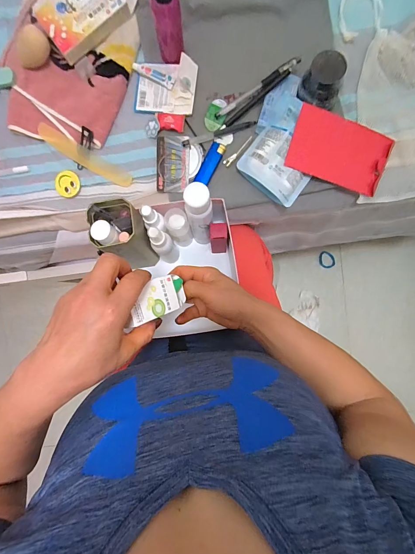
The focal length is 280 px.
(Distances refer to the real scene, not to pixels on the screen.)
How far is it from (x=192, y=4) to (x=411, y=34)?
1.113ft

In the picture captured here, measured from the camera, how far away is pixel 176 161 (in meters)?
0.478

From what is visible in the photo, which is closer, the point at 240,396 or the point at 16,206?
the point at 240,396

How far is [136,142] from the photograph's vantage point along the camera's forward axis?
0.488 m

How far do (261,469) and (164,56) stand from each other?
577 mm

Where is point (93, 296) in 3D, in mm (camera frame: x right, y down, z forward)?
(-96, 19, 232)

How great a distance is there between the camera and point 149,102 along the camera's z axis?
0.488m

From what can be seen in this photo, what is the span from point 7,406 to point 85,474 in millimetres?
92

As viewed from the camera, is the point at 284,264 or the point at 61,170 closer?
the point at 61,170

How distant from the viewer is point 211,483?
0.177 meters

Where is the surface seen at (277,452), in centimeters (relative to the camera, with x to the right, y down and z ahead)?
(5.2, 13.3, 19.2)

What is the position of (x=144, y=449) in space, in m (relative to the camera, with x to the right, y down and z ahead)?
(-0.051, 0.140, 0.207)

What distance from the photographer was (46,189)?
19.36 inches

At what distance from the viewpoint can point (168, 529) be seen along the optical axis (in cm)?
15.9

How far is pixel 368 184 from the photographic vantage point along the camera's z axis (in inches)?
18.28

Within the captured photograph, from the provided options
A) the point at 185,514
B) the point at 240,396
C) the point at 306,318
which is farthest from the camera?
the point at 306,318

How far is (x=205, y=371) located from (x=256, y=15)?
1.800ft

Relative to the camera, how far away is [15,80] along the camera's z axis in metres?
0.488

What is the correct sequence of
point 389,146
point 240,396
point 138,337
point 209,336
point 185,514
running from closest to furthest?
point 185,514 < point 240,396 < point 138,337 < point 209,336 < point 389,146

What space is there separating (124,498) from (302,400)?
0.547ft

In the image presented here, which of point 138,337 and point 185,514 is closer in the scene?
point 185,514

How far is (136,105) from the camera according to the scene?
48.9cm

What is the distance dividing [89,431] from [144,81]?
52.0 cm
